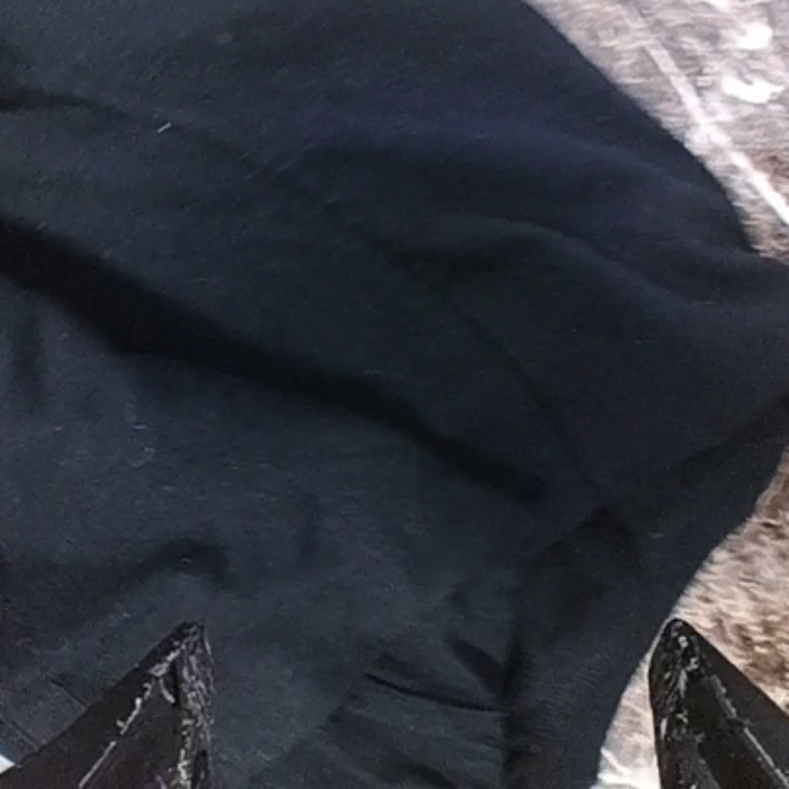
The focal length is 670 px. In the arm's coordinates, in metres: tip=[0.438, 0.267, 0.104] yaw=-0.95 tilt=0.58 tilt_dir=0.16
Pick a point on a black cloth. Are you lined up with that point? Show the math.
Black cloth: at (277, 306)
Spot straight below the gripper: (355, 545)
Offset right in the image ≈ -0.019 m
Offset up in the image ≈ 0.061 m
Image right, in the arm's axes = (cos(yaw), sin(yaw)) = (cos(-0.95), sin(-0.95)) = (0.582, -0.813)
Image up, in the arm's axes = (-sin(yaw), cos(yaw)) = (0.813, 0.582)
Move = offset right × image right + offset up × image up = -0.019 × (0.582, -0.813) + 0.061 × (0.813, 0.582) = (0.039, 0.051) m
New position = tip + move = (0.438, 0.267) + (0.039, 0.051) = (0.477, 0.318) m
Distance to move = √(0.039² + 0.051²) = 0.064 m
Lined up (within 0.02 m)? 0.064 ≥ 0.02, so no
